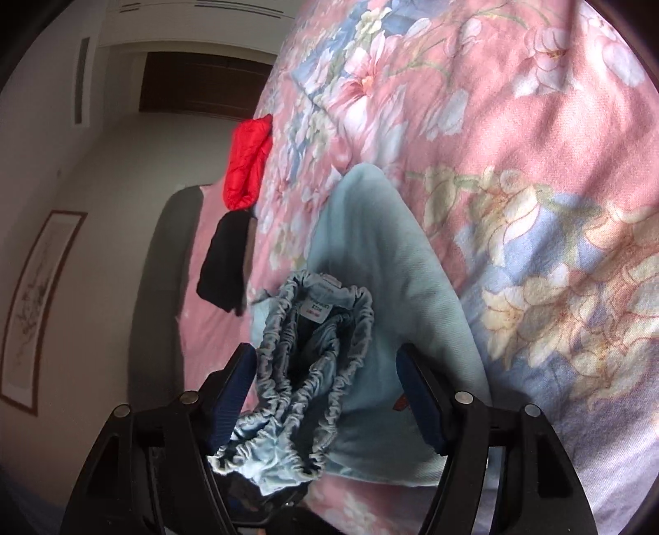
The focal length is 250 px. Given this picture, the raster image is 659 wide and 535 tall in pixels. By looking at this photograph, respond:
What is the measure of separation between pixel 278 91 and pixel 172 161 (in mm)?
2478

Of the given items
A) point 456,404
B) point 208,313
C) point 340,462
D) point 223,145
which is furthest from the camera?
point 223,145

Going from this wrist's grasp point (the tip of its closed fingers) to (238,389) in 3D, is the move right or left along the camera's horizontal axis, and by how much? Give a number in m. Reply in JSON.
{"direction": "left", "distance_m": 0.037}

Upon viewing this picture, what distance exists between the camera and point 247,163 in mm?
515

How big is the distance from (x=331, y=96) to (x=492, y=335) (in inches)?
10.96

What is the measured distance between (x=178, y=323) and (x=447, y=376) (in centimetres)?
115.5

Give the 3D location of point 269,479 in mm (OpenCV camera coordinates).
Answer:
(-32, 106, 104)

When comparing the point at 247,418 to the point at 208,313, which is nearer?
the point at 247,418

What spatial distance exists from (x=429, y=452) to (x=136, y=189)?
2829 mm

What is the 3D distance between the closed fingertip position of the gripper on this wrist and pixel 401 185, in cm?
10.3

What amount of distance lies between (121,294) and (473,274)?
169.6 centimetres

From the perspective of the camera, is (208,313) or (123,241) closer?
(208,313)

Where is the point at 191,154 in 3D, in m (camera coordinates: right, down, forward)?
(-1.553, -1.459, 2.304)

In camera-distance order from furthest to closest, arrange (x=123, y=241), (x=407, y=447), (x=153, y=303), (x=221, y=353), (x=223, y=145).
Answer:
(x=223, y=145) > (x=123, y=241) > (x=153, y=303) > (x=221, y=353) > (x=407, y=447)

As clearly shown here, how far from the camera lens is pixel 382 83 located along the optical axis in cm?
16.1

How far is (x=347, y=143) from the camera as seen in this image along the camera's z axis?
0.682 feet

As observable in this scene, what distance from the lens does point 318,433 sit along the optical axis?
107 millimetres

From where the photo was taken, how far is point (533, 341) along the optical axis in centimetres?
6.6

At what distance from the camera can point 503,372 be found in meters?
0.075

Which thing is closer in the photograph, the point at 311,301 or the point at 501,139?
the point at 501,139

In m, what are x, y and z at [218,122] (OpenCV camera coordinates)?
(-1.493, -2.171, 2.699)

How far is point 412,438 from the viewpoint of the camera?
0.098m

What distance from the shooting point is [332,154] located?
0.231 metres

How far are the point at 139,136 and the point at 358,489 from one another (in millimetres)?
3634

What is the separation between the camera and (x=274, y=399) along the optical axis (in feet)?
0.355

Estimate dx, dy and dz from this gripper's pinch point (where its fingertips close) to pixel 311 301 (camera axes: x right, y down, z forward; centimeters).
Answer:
(-1.0, -2.7, 0.1)

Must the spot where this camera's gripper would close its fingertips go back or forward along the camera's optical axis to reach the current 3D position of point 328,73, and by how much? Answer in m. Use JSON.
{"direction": "forward", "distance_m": 0.113}
